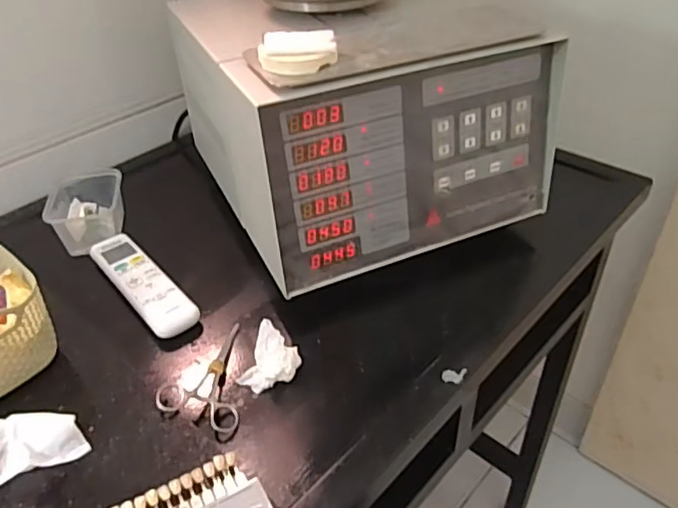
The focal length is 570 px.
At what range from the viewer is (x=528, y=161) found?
2.034ft

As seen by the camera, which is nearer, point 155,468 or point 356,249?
point 155,468

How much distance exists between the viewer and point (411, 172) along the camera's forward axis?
1.852 ft

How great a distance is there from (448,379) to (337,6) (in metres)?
0.407

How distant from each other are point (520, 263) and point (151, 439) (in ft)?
1.525

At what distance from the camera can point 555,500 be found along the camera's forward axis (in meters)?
1.236

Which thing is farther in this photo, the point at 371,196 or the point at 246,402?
the point at 371,196

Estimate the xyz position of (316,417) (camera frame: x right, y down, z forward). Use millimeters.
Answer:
(-19, 139, 485)

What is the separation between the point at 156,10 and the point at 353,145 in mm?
469

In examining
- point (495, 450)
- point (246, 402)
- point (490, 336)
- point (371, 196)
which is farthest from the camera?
point (495, 450)

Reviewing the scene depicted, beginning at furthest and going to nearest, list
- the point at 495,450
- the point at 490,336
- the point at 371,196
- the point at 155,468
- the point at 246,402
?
the point at 495,450 > the point at 490,336 > the point at 371,196 > the point at 246,402 > the point at 155,468

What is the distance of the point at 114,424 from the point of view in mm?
461

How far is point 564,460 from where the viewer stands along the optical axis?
123.1 centimetres

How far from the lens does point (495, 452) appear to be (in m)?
1.050

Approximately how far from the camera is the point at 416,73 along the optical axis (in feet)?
1.698

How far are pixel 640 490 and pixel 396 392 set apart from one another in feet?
3.029

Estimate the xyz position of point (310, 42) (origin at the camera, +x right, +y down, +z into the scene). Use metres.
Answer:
(-0.024, -0.179, 0.485)

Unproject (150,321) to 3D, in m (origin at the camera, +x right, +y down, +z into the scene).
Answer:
(-0.184, 0.066, 0.557)

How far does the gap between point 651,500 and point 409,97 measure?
103.9cm

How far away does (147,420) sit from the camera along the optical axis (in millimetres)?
462

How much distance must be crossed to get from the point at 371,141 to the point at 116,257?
319mm

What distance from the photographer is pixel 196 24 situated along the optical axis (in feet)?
2.038

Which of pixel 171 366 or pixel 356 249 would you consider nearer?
pixel 171 366
